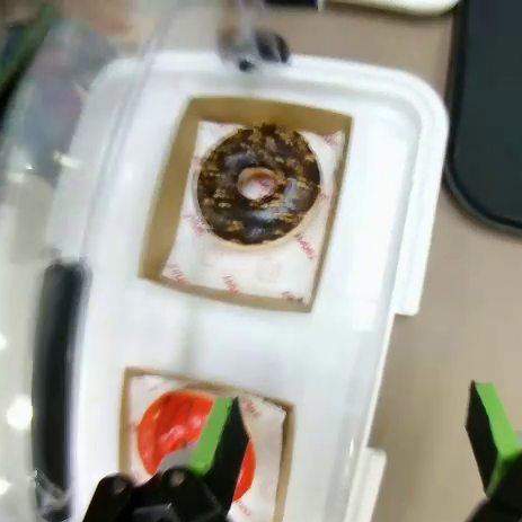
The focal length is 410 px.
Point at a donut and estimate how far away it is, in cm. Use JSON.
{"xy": [267, 155], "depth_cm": 28.1}
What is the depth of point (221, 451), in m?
0.107
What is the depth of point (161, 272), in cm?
29.0
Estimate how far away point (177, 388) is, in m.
0.280
